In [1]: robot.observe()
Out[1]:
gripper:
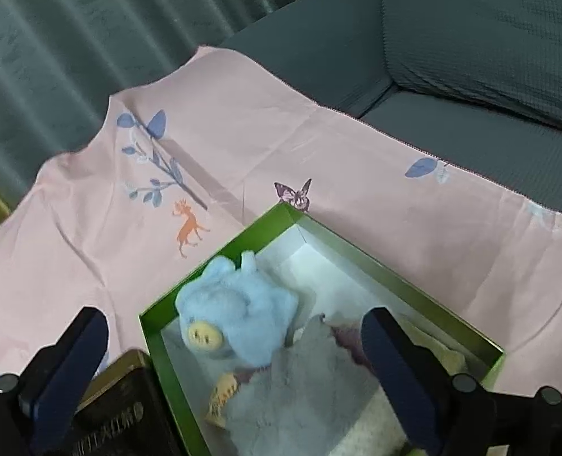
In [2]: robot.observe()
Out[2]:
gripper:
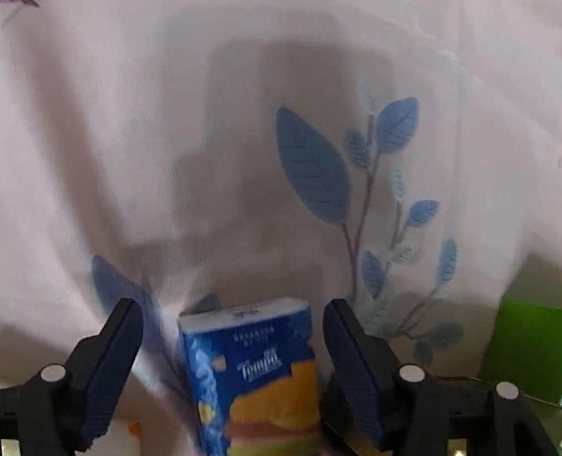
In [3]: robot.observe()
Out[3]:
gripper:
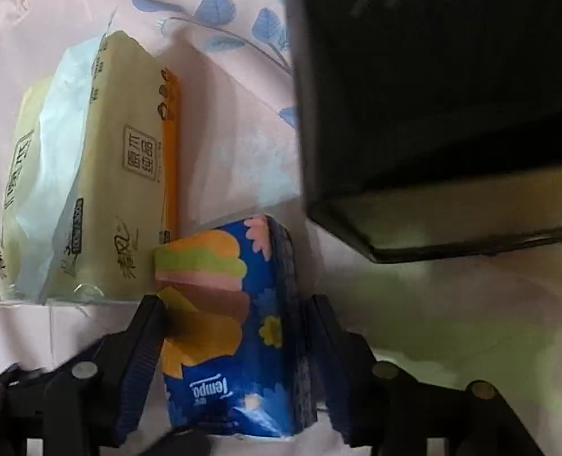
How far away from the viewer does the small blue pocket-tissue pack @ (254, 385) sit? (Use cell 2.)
12 centimeters.
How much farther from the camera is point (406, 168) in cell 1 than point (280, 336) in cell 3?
31 centimeters.
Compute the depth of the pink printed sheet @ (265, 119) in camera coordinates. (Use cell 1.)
50 centimeters.
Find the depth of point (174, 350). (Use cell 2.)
13 centimeters.
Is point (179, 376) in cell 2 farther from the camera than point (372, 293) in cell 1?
Nope.
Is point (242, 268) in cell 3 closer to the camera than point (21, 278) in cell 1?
Yep.
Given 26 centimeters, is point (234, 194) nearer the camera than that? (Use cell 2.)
Yep.
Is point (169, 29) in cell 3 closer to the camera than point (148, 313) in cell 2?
Nope.
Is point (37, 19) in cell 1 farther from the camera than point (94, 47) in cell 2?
Yep.
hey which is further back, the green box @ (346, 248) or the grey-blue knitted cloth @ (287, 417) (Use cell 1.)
The green box.
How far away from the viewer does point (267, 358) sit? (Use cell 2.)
12 centimeters.
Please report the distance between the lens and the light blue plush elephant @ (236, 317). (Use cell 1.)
28 centimeters.
